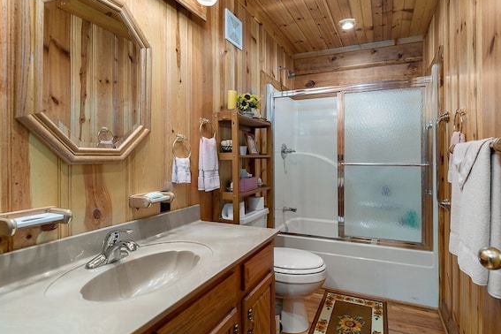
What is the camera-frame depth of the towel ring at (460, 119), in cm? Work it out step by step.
Edge pixels: (461, 108), (456, 131)
True span across the view ≈ 12.9 cm
Apparent span = √((461 - 456)² + (131 - 108)²) = 24 px
Focal length ≈ 260 px
Depth = focal length · true span / apparent span = 260 · 12.9 / 24 = 139.8 cm
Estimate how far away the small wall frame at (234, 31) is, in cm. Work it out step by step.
Edge pixels: (225, 8), (241, 50)
True span across the view ≈ 34.0 cm
Apparent span = √((241 - 225)² + (50 - 8)²) = 45 px
Depth = focal length · true span / apparent span = 260 · 34.0 / 45 = 196.4 cm
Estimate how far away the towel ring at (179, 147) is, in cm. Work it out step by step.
Edge pixels: (179, 133), (179, 157)
True span across the view ≈ 13.5 cm
Apparent span = 157 - 133 = 24 px
Depth = focal length · true span / apparent span = 260 · 13.5 / 24 = 146.2 cm
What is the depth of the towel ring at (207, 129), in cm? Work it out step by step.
Edge pixels: (207, 118), (207, 137)
True span across the view ≈ 11.9 cm
Apparent span = 137 - 118 = 19 px
Depth = focal length · true span / apparent span = 260 · 11.9 / 19 = 162.8 cm
